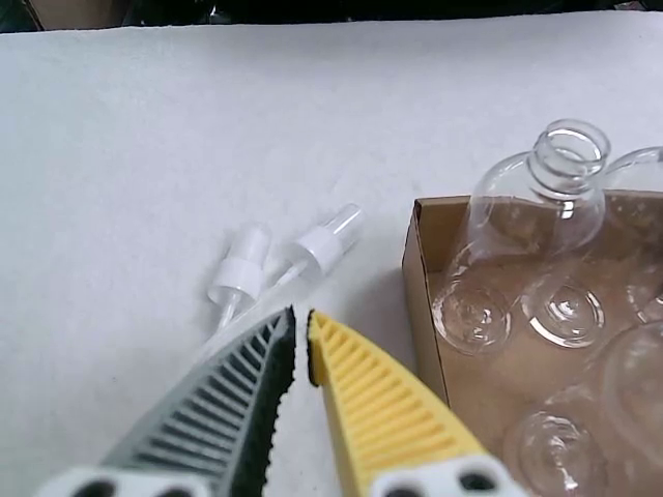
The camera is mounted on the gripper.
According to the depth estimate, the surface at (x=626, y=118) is 33.4 cm from the camera.
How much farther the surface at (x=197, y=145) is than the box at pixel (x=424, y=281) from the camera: 12.0 cm.
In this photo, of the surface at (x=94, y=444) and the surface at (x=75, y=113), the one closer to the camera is the surface at (x=94, y=444).
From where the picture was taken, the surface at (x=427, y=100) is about 34.3 cm away.
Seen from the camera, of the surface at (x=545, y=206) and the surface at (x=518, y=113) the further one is the surface at (x=518, y=113).
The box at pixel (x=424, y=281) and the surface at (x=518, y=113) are 20.8 cm apart.
